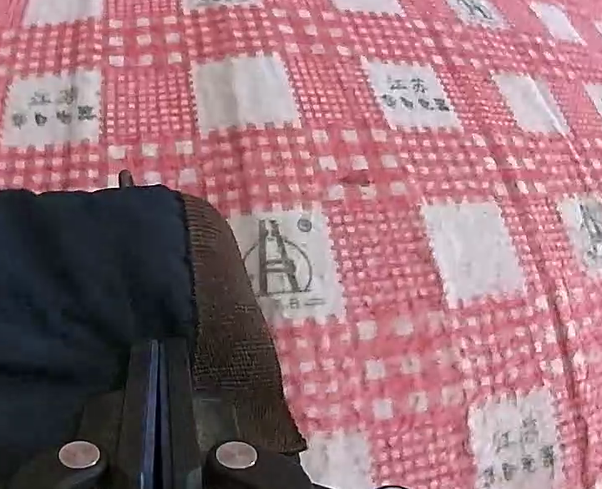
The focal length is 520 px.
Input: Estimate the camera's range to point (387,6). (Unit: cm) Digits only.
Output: 25.8
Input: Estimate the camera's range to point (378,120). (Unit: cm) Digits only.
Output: 20.9
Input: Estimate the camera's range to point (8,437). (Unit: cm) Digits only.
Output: 10.8
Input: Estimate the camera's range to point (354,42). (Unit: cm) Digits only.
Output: 23.4
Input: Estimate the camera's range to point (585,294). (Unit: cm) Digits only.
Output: 19.3
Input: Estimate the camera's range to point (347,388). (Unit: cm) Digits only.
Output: 15.1
